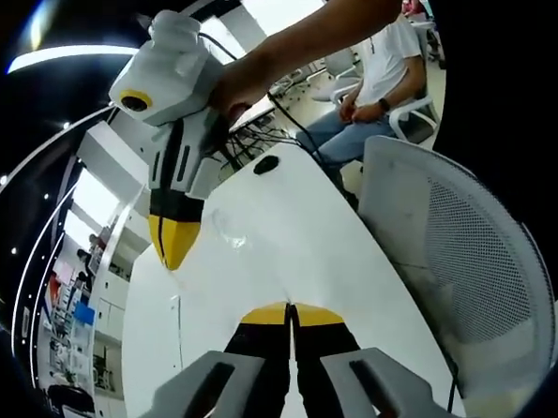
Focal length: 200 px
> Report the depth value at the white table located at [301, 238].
44.2 centimeters
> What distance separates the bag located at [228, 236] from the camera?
59.7 centimeters
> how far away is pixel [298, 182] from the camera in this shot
56.6 centimeters
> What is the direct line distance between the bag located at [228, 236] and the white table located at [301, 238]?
26.0 centimeters
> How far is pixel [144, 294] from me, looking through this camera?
70.5 centimeters
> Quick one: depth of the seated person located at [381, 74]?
66.8 centimeters
